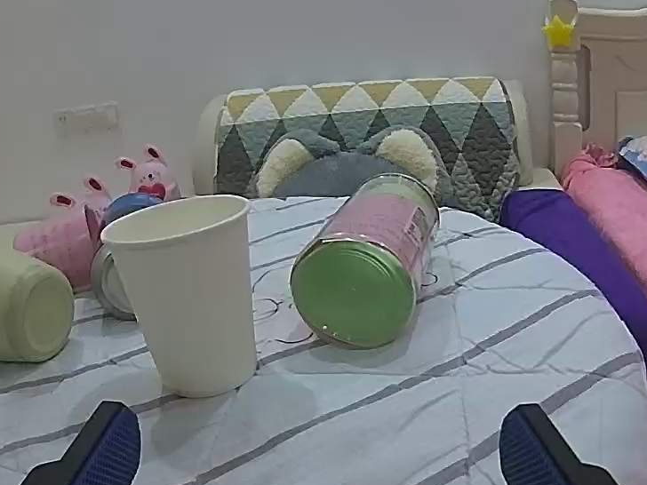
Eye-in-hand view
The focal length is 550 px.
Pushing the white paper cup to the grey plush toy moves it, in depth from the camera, farther
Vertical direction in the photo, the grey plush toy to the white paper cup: down.
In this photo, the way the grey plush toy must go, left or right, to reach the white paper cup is left.
